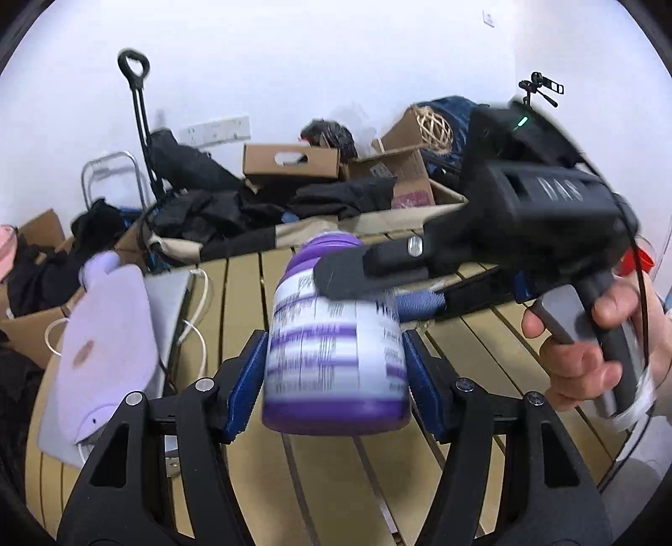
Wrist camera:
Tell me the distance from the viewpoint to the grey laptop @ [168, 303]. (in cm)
It's roughly 28.7 cm from the lens.

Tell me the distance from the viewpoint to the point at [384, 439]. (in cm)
It's roughly 18.0 cm from the lens.

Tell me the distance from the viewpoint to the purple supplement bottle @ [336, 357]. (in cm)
It's roughly 8.2 cm from the lens.

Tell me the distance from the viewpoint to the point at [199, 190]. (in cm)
It's roughly 52.0 cm from the lens.

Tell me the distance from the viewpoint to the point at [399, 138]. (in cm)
It's roughly 71.4 cm from the lens.

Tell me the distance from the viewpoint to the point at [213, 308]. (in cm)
It's roughly 31.7 cm from the lens.

